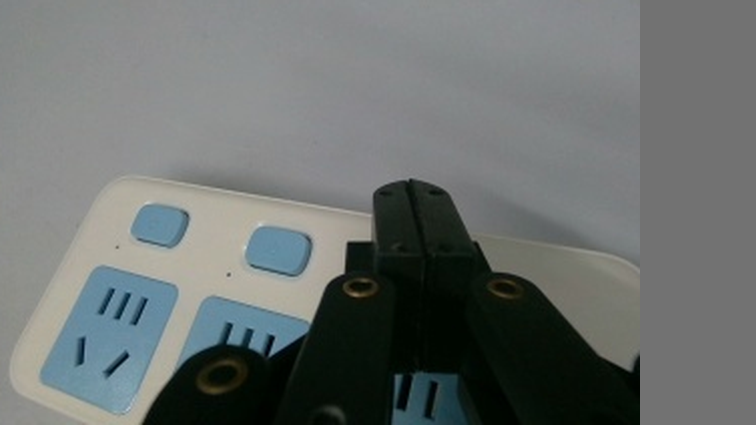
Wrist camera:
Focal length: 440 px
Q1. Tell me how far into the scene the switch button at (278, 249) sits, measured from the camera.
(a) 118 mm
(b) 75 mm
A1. a

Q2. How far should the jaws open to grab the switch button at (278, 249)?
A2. 11 mm

